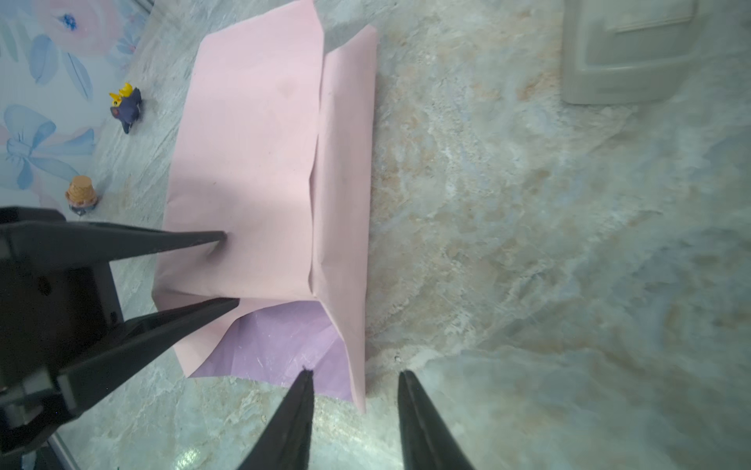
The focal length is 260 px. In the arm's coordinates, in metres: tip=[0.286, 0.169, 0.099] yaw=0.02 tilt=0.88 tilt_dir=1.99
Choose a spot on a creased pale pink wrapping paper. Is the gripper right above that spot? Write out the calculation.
Creased pale pink wrapping paper: pixel (275, 102)
Where the gripper would land: (419, 361)
Offset right in the image ≈ -0.069 m
Offset up in the image ≈ 0.154 m
Image right, in the arm's axes = (cos(yaw), sin(yaw)) = (cos(0.02), sin(0.02)) = (1.000, 0.020)
Image up, in the arm's axes = (-sin(yaw), cos(yaw)) = (-0.020, 1.000)
Move = offset right * image right + offset up * image up = -0.069 * (1.000, 0.020) + 0.154 * (-0.020, 1.000) = (-0.072, 0.153) m
Target = tip + move = (0.286, 0.169) + (-0.072, 0.153) = (0.214, 0.322) m
Length of the move = sqrt((-0.072)^2 + 0.153^2) = 0.169 m
Lined up (within 0.02 m)? 0.169 >= 0.02, so no
